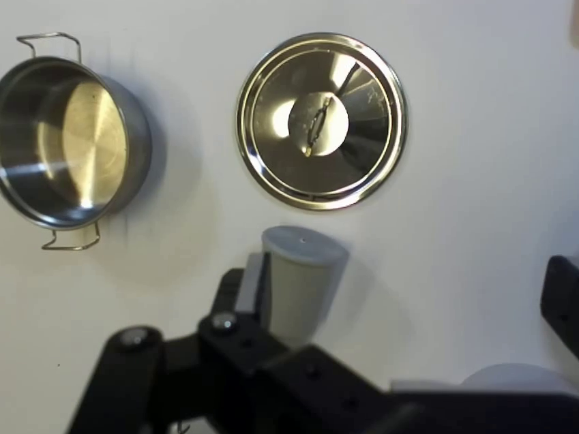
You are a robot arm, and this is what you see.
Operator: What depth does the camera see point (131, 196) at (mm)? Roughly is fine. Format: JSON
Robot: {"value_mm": 315}
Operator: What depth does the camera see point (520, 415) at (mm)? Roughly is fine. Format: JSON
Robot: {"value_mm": 89}
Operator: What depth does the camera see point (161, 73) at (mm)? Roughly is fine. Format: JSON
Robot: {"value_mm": 310}
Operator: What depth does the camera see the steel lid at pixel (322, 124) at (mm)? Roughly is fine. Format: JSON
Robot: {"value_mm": 284}
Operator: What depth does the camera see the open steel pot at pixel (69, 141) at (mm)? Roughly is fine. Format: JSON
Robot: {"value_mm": 329}
